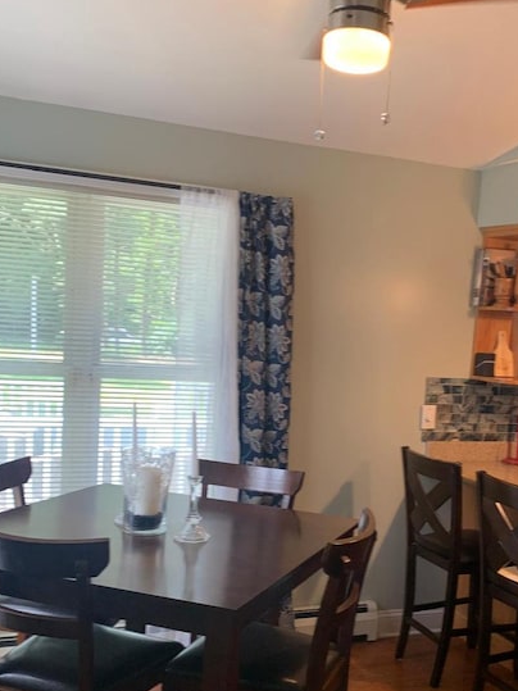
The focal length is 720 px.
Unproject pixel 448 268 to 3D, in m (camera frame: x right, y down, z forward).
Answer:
(0.94, -0.38, 3.57)

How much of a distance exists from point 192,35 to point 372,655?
106 inches

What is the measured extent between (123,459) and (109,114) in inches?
61.9

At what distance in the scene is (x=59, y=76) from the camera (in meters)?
2.87

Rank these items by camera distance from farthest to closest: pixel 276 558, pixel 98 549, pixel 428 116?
1. pixel 428 116
2. pixel 276 558
3. pixel 98 549

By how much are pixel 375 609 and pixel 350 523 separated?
4.44ft

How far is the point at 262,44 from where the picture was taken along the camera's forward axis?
2.62 metres

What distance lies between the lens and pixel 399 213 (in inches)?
138

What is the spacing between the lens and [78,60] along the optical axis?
2760mm

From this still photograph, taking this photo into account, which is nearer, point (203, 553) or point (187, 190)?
point (203, 553)

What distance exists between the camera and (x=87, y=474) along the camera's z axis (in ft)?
10.2

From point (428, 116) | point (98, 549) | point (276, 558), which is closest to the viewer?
point (98, 549)

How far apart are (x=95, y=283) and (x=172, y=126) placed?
2.44 feet

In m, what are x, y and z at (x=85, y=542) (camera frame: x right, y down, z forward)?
(-0.38, 0.43, 1.58)

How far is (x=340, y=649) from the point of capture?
6.44 ft

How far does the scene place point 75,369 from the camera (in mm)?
3098

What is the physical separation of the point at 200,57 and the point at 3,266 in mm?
1118

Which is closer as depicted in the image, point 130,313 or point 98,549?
point 98,549

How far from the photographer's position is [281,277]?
10.5ft

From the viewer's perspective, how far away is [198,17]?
2.48 metres

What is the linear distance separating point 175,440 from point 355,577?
1490mm

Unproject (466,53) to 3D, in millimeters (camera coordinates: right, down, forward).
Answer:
(726, -1015, 2586)

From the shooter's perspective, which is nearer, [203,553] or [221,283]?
[203,553]
